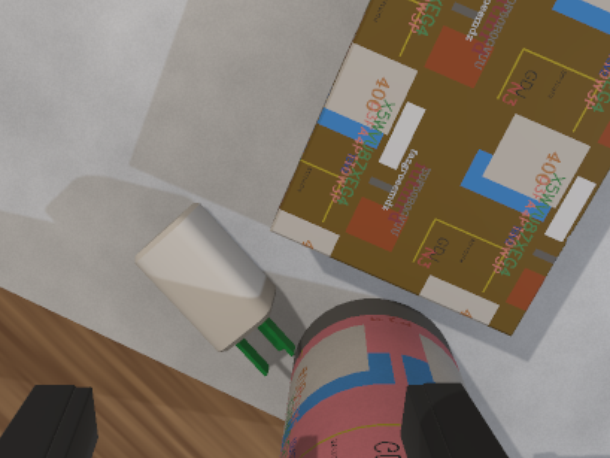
What distance separates the box at <476, 114> from the camera?
16.9 cm
Which is the closer of the two, the point at <458, 63> or the point at <161, 255>?
the point at <458, 63>
How much distance separates the camera from the point at <187, 405>?
24.3 cm
I need the actual distance from the plug at <214, 284> to the box at <476, 114>, not the on-screen one.
9.9 cm
Straight-line distance, the point at <69, 23> to the point at <363, 291>?
14.7 cm
